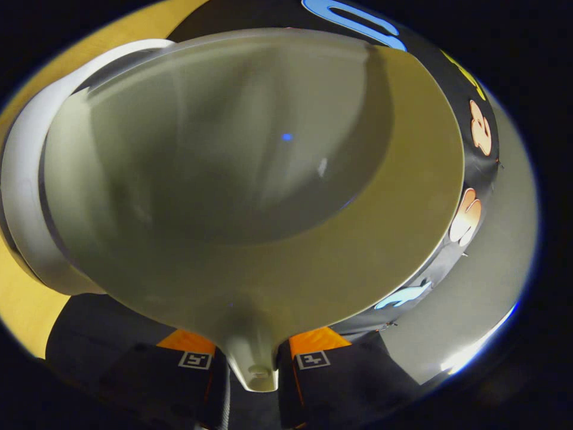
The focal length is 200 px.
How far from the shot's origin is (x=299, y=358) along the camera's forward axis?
0.07 metres

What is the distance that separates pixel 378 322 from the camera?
0.72 metres

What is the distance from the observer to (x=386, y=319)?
73.1 cm

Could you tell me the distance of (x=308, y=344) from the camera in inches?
3.10

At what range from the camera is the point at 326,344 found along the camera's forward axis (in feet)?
0.25

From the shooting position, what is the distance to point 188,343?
0.07m

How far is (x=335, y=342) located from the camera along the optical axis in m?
0.08
